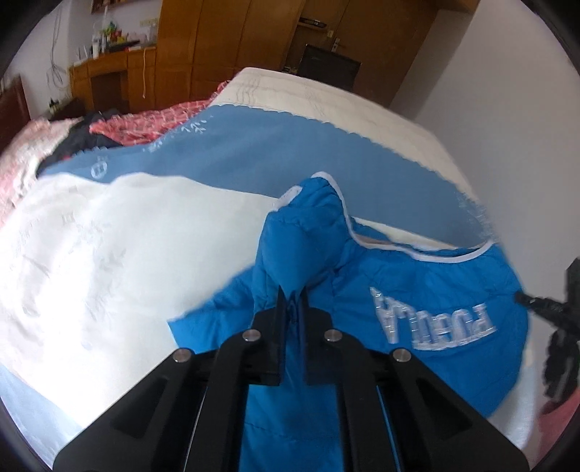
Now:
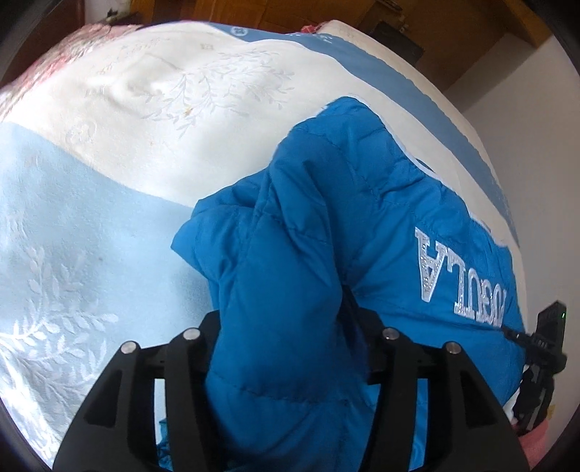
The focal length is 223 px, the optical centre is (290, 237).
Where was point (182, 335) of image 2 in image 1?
on the gripper
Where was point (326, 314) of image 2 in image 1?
on the gripper
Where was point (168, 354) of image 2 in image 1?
on the gripper
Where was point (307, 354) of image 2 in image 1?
on the gripper
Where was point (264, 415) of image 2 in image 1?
on the gripper
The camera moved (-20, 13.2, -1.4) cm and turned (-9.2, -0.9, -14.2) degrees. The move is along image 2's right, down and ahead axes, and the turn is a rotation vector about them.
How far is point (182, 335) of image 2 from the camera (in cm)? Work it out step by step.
Match in image 1: it moves with the camera, so can't triangulate
Estimated depth ≈ 7.1 cm
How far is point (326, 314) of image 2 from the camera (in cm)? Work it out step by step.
Match in image 1: it moves with the camera, so can't triangulate
Estimated depth ≈ 7.8 cm
